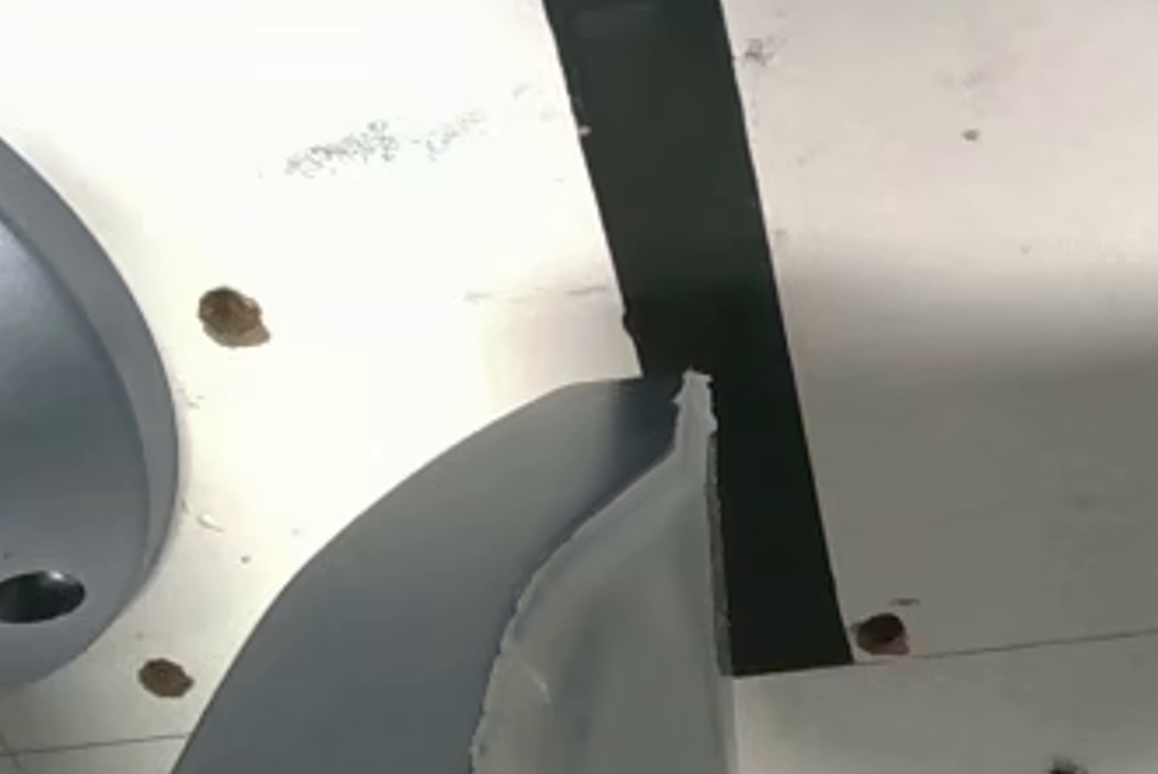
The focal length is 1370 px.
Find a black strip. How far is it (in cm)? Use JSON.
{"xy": [652, 131], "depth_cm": 16.4}
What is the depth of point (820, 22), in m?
0.16
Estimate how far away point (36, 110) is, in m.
0.17
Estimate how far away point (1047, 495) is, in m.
0.19
